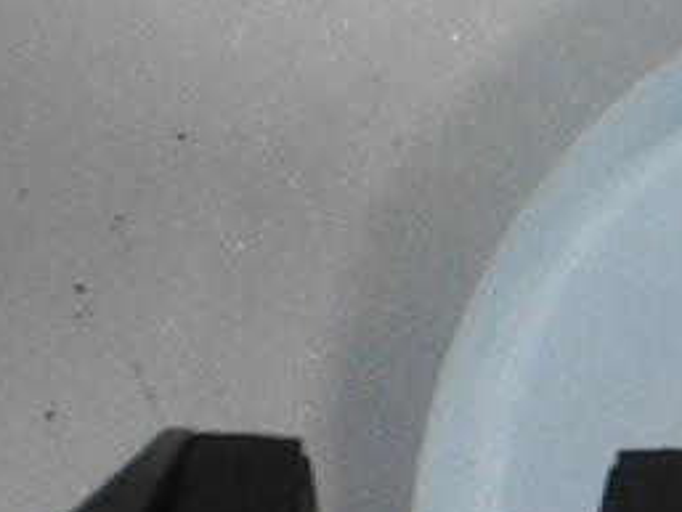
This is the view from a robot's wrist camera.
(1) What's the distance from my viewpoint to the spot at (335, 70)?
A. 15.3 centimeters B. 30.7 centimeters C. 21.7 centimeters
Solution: C
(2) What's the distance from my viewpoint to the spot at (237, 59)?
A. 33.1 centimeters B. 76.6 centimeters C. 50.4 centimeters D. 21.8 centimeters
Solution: D
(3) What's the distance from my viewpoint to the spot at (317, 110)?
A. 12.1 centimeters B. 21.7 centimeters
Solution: B
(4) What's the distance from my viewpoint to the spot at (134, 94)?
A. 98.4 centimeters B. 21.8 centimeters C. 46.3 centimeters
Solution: B
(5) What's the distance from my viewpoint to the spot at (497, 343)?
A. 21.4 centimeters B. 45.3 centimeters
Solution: A
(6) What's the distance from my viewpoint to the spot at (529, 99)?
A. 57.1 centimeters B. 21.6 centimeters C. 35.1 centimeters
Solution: B
